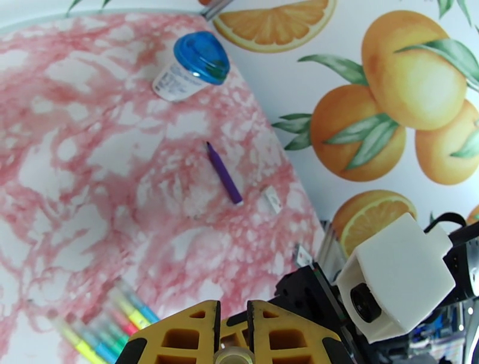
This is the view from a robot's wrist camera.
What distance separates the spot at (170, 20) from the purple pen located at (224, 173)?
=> ~366mm
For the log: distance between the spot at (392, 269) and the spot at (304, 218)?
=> ~566mm
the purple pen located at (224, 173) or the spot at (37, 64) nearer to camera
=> the spot at (37, 64)
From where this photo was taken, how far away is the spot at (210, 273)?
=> ~362mm
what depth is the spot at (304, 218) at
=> ~618mm
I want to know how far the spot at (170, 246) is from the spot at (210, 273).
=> ~77mm
